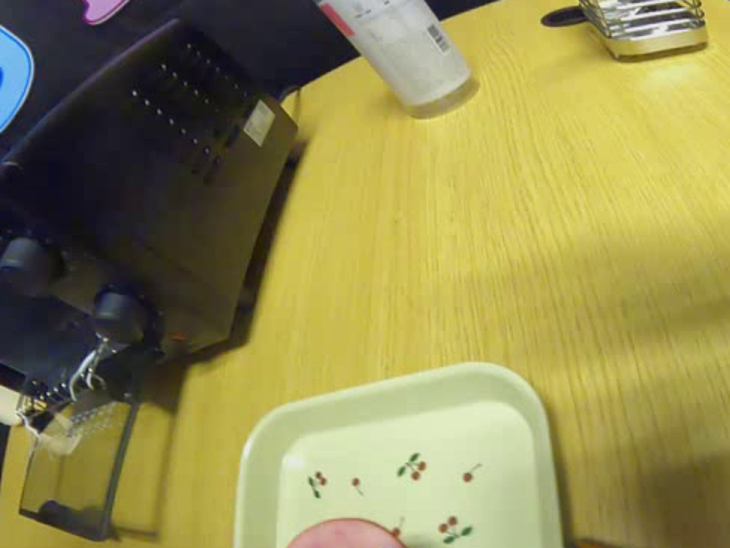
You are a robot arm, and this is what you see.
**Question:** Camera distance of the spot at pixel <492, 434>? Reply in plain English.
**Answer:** The distance from the camera to the spot at pixel <492, 434> is 0.18 metres.

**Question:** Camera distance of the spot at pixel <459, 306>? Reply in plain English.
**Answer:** The distance from the camera to the spot at pixel <459, 306> is 0.23 metres.

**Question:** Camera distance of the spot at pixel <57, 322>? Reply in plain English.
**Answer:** The distance from the camera to the spot at pixel <57, 322> is 0.45 metres.

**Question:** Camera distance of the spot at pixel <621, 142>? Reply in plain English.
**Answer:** The distance from the camera to the spot at pixel <621, 142> is 0.23 metres.

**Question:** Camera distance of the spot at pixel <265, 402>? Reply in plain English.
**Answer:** The distance from the camera to the spot at pixel <265, 402> is 0.28 metres.

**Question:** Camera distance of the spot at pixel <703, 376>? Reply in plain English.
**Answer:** The distance from the camera to the spot at pixel <703, 376> is 0.14 metres.

